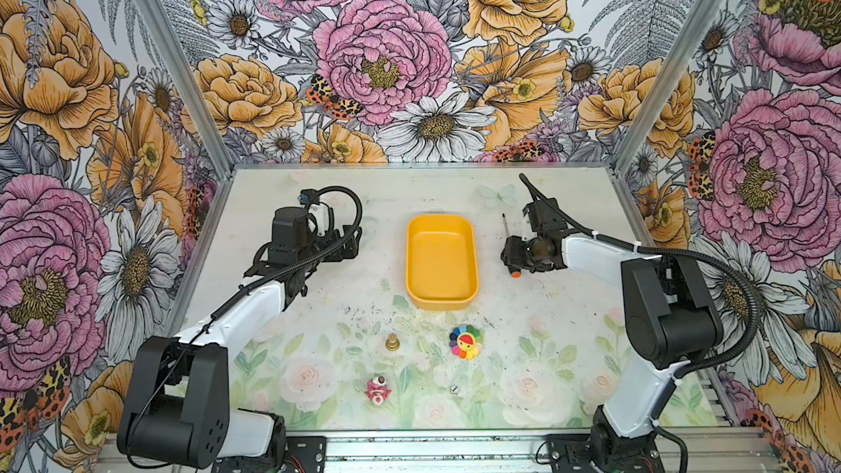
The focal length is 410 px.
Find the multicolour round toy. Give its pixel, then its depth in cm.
(465, 342), 88.5 cm
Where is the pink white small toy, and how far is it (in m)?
(377, 391), 0.788 m
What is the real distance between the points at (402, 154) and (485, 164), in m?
0.262
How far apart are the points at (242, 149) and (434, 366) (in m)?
0.833
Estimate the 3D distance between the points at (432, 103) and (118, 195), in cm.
74.8
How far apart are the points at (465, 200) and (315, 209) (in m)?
0.495
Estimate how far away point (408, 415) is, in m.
0.809
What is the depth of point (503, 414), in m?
0.807
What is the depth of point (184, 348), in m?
0.471
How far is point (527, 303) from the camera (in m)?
0.965
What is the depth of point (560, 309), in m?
0.953
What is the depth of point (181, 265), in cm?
104.2
